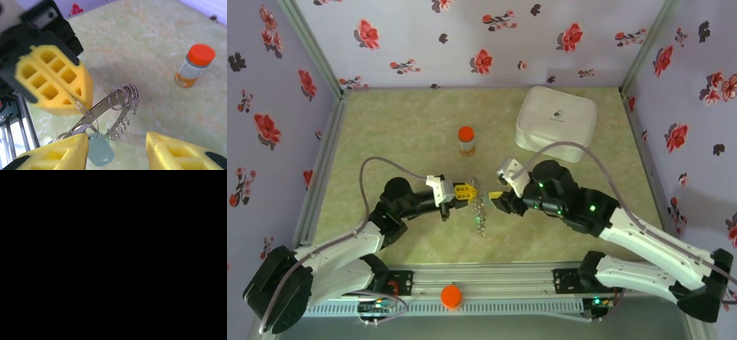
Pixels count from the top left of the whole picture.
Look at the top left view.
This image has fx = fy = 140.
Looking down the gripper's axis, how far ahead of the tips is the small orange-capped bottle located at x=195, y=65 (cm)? 22.4 cm.
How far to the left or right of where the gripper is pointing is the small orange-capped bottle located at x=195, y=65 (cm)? Right by 17.6 cm.
